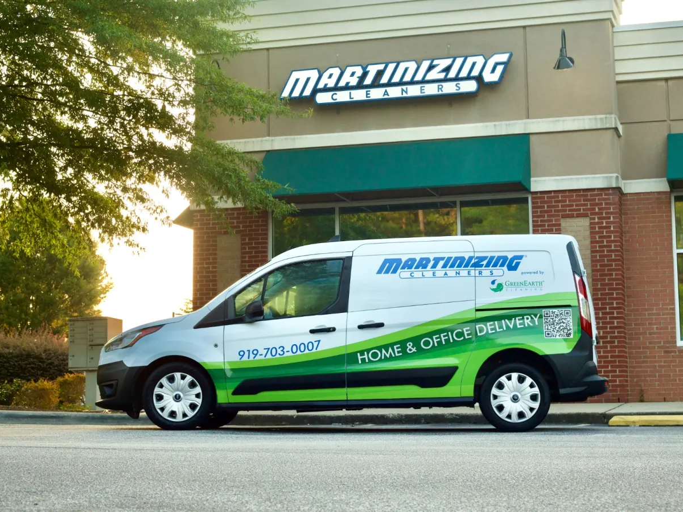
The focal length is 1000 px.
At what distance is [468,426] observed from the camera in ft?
40.5

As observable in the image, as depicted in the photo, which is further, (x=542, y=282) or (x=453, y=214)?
(x=453, y=214)

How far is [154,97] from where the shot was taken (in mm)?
16319

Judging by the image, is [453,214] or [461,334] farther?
[453,214]

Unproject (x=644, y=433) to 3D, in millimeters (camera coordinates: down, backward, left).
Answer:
(1809, -10152, -3092)

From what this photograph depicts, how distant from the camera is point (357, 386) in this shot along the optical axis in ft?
35.1

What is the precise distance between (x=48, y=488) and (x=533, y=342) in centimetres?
618

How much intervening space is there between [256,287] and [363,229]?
20.4 feet

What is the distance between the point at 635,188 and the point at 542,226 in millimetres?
1728

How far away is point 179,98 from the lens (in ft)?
53.2

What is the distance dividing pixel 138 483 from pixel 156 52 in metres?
10.3

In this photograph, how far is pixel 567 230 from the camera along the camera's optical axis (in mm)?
16146

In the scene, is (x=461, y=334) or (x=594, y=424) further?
(x=594, y=424)

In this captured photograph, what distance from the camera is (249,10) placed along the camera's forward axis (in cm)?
1829

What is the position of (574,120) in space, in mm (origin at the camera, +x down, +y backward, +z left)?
(-2206, -16204, -3778)

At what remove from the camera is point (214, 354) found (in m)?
11.0

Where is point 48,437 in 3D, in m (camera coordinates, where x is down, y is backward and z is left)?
(1.70, -9.50, 2.75)

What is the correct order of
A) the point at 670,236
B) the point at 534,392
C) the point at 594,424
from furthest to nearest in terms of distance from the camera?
1. the point at 670,236
2. the point at 594,424
3. the point at 534,392

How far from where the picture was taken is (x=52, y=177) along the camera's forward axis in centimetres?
1651

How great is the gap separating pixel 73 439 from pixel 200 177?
24.5ft

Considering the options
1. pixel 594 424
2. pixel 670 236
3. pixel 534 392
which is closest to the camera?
pixel 534 392

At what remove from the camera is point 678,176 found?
1557cm

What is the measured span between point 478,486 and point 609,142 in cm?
1152
